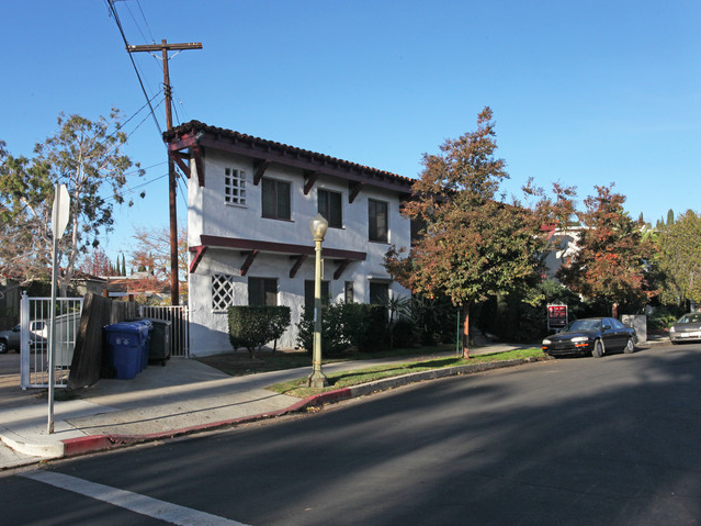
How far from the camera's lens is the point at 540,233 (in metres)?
17.0

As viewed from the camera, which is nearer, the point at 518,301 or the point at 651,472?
the point at 651,472

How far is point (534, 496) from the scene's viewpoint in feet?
16.9

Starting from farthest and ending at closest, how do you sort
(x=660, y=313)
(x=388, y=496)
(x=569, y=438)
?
1. (x=660, y=313)
2. (x=569, y=438)
3. (x=388, y=496)

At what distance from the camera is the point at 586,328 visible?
19.7 m

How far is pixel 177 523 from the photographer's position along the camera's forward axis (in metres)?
4.65

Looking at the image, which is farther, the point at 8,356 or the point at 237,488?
the point at 8,356

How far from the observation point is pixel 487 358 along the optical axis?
17.6 meters

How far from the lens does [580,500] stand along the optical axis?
199 inches

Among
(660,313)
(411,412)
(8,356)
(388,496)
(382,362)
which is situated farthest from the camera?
(660,313)

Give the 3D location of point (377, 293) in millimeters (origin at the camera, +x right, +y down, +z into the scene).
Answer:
(1108, 1239, 22984)

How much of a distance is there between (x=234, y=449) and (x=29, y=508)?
2634 mm

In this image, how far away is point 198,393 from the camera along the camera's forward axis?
1117cm

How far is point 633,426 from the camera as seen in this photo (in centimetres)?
795

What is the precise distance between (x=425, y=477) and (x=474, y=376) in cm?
920

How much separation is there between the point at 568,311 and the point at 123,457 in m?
24.3

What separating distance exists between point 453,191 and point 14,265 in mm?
20099

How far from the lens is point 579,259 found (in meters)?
25.5

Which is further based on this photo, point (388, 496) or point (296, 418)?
point (296, 418)

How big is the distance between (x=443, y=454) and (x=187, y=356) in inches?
447

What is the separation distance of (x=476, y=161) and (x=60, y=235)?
12309mm

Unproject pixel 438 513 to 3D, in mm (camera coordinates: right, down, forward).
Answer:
(732, 2086, 4746)

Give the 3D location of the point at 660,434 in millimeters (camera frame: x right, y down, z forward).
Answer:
(4090, 2254, 7496)
